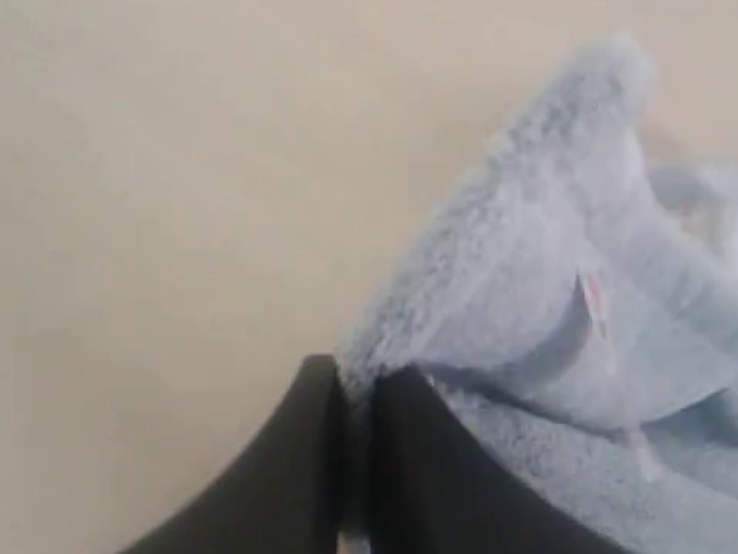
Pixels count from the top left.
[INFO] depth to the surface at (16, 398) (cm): 26.1
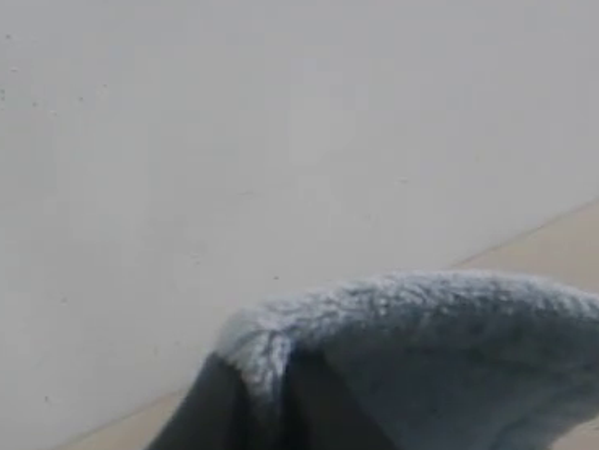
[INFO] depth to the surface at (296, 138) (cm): 65.7
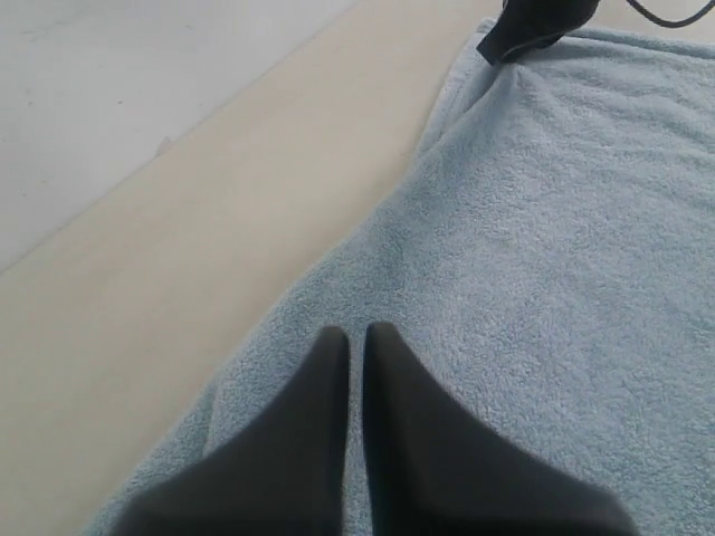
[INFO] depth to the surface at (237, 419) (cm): 33.3
